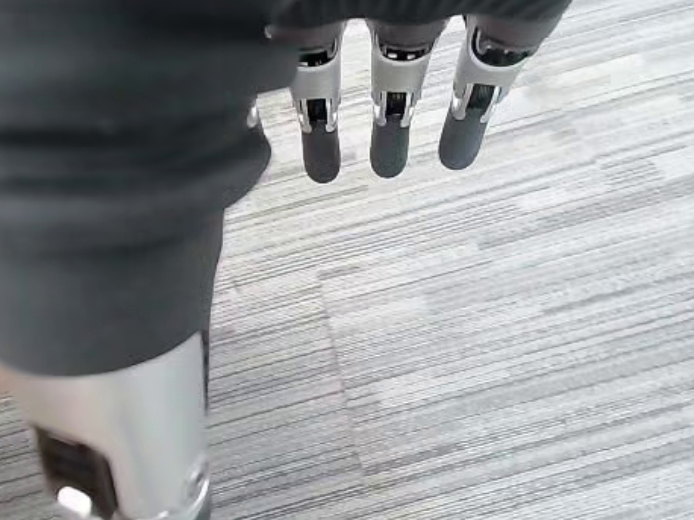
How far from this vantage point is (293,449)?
1.727 ft

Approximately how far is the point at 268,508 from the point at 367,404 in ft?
0.524

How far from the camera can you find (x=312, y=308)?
1.987 feet

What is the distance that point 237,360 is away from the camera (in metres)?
0.576

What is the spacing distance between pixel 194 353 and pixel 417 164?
66.3 centimetres

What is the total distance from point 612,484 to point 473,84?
517mm

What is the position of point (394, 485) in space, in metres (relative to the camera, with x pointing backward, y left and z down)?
(-0.508, -0.052, 0.246)

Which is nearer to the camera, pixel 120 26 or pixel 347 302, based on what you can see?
pixel 120 26

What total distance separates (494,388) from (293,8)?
0.542 metres

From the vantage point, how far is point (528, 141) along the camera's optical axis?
0.716m

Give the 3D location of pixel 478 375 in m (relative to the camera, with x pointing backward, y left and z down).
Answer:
(-0.563, -0.151, 0.135)

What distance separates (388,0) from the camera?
0.081m

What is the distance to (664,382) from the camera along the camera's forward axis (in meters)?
0.557

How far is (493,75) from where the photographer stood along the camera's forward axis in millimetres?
145

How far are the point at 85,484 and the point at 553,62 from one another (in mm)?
856

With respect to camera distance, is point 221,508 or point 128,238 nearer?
point 128,238

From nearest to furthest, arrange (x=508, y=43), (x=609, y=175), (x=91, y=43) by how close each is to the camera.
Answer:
1. (x=91, y=43)
2. (x=508, y=43)
3. (x=609, y=175)

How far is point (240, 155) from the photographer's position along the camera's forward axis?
61mm

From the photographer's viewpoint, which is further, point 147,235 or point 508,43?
point 508,43

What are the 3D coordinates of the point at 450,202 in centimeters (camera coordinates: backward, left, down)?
(-67.3, -13.8, -7.6)

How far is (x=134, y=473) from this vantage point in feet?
0.215

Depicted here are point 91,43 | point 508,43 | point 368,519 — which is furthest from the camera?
point 368,519

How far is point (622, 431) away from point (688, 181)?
1.139 feet
